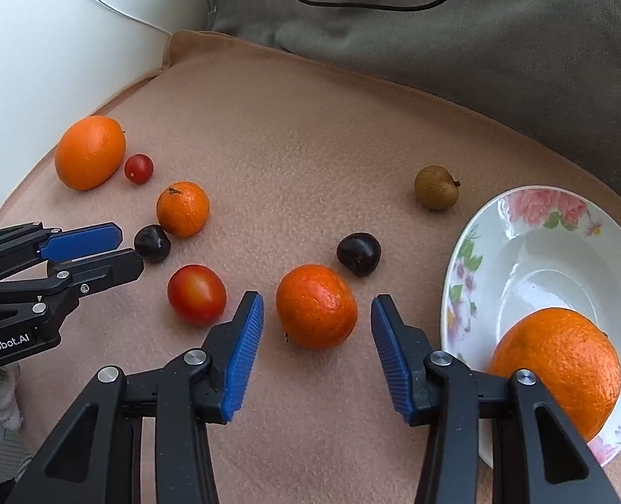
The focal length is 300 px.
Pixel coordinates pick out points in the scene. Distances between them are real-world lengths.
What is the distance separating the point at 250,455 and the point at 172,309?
9.3 cm

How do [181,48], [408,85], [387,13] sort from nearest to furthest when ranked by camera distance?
[387,13] < [408,85] < [181,48]

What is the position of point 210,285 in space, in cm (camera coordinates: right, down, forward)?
(-5.1, 1.7, 14.6)

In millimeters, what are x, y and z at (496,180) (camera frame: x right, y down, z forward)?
(138, -50, 187)

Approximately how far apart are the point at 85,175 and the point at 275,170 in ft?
0.561

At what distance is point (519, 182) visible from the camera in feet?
0.601

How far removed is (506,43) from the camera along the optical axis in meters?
0.135

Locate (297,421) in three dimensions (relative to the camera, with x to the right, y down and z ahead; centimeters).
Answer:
(-0.7, 8.2, 12.7)

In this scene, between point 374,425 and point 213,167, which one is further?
point 213,167

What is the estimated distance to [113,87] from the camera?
284 millimetres

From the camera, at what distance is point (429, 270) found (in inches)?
6.41

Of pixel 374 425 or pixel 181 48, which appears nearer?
pixel 374 425

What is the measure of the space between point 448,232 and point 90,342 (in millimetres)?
241

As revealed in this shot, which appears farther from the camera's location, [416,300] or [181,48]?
[181,48]

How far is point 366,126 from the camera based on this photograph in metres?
0.225

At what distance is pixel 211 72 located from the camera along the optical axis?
0.298 metres

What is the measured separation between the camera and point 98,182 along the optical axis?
216mm

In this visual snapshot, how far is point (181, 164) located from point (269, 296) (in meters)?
0.140

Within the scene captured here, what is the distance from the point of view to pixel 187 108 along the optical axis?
0.870 feet

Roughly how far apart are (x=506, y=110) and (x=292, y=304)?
0.214 meters

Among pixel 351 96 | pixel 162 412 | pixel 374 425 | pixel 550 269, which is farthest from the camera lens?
pixel 351 96

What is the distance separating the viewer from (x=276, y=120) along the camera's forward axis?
23.8 centimetres

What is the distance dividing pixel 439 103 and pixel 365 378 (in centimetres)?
22.4
